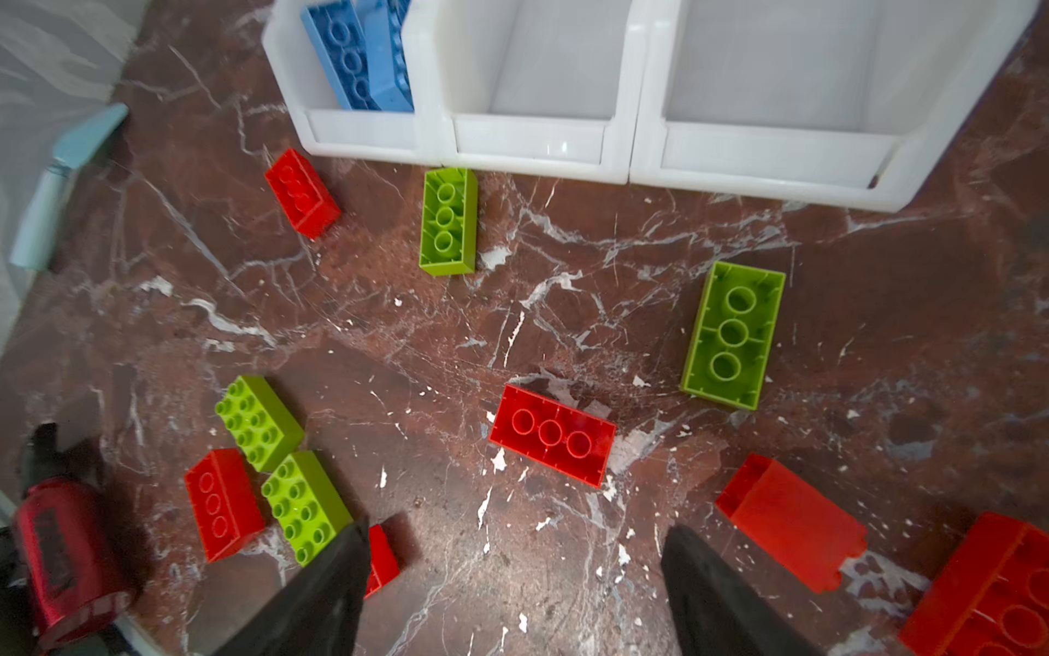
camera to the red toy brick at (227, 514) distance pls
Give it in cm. Approx. 25.9 centimetres.
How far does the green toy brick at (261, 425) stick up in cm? Approx. 2.4 centimetres.
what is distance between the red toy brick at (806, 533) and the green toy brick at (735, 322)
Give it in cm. Approx. 8.8 centimetres.
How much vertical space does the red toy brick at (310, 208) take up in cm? Approx. 2.4 centimetres.
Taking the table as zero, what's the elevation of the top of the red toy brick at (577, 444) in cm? Approx. 2.1 centimetres.
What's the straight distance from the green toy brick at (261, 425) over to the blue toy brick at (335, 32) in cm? Approx. 26.0 centimetres.
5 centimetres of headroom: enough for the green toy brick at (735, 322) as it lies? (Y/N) Y.
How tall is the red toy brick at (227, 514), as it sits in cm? Approx. 2.4 centimetres.
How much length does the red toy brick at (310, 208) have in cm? Approx. 6.9 centimetres.
